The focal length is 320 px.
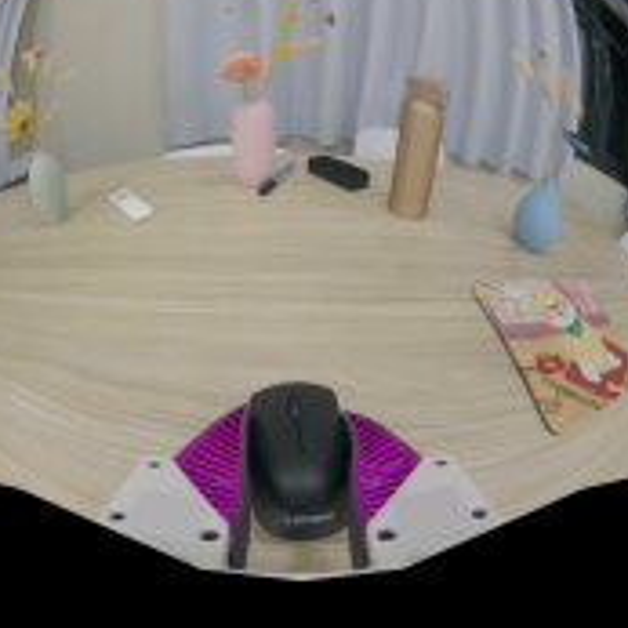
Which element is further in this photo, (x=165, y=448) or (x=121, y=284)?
(x=121, y=284)

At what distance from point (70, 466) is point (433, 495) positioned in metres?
0.23

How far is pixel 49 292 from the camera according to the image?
28.5cm

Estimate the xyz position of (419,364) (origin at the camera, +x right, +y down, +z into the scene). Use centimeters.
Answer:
(9.0, 4.4, 26.0)

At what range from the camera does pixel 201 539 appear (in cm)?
6.4

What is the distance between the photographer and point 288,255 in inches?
14.28

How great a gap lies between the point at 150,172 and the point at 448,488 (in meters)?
0.72

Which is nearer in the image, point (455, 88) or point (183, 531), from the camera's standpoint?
point (183, 531)

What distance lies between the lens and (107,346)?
0.24 meters

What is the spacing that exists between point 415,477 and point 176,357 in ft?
0.71

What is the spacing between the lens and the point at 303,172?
57.4cm

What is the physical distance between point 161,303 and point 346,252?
0.22 m

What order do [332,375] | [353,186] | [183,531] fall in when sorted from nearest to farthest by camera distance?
[183,531] → [332,375] → [353,186]

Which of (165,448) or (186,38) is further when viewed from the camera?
(186,38)

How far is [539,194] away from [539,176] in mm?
1008

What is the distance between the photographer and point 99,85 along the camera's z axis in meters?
0.71

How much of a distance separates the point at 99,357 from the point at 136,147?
3.500 feet

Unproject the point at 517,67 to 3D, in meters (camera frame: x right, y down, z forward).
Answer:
(0.766, -0.875, 0.679)

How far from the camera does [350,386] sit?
0.793ft

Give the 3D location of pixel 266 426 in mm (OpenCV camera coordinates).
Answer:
(-20, 49, 131)

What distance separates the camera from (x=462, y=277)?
35.7 cm

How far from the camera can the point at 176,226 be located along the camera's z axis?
40.1 centimetres

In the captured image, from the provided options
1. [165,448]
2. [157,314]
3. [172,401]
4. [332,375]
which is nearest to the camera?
[165,448]
